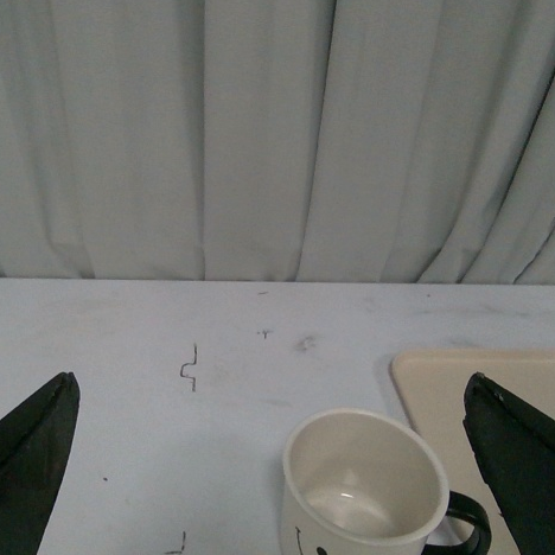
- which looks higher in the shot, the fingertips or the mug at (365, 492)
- The fingertips
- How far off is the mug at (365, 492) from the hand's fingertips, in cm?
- Around 30.1 centimetres
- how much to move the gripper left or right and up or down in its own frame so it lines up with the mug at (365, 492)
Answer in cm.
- 10.0 centimetres to the right, 24.4 centimetres down
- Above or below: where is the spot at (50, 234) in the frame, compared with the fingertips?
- Above
